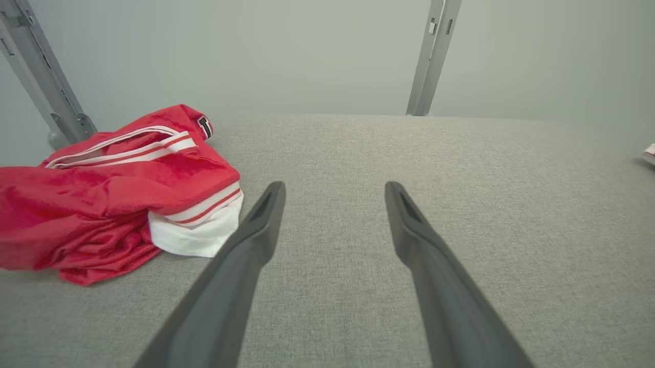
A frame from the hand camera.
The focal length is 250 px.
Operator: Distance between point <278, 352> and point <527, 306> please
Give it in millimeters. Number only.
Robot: 191
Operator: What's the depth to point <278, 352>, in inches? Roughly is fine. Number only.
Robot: 6
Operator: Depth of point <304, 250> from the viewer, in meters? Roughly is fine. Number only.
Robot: 0.22
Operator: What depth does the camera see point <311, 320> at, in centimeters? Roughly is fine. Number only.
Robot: 18
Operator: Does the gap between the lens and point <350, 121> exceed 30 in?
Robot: nope
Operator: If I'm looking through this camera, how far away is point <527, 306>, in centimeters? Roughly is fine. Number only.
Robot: 19
